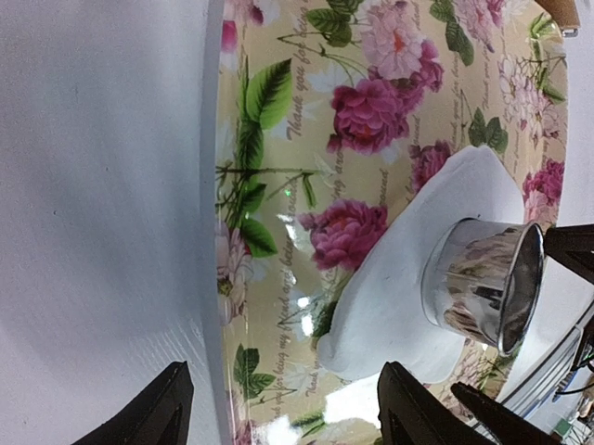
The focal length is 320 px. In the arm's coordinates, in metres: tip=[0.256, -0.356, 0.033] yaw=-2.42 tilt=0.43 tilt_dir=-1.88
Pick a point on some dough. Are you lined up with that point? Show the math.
Dough: pixel (394, 297)
Spot straight below the gripper: (261, 328)
Gap right in the picture ~ 0.057 m
Gap up in the picture ~ 0.009 m
Picture right, in the arm's axes = (cos(yaw), sin(yaw)) = (cos(-2.42), sin(-2.42)) = (-0.751, -0.661)
Picture up, in the arm's axes = (-sin(yaw), cos(yaw)) = (0.661, -0.751)
Move = gap right * picture right + gap up * picture up = 0.057 * (-0.751, -0.661) + 0.009 * (0.661, -0.751) = (-0.037, -0.044) m
Target = tip + move = (0.256, -0.356) + (-0.037, -0.044) = (0.219, -0.400) m
Length of the move = sqrt((-0.037)**2 + (-0.044)**2) = 0.057 m
Lined up (within 0.02 m)? 0.057 >= 0.02, so no
